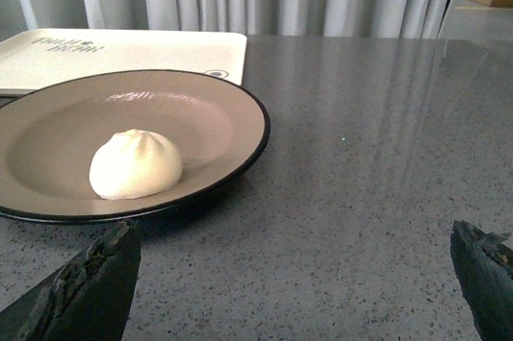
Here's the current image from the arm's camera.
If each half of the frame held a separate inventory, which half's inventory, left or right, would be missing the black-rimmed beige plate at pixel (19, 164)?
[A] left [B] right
B
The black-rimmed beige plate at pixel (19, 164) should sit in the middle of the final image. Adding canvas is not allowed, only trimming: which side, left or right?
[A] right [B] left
A
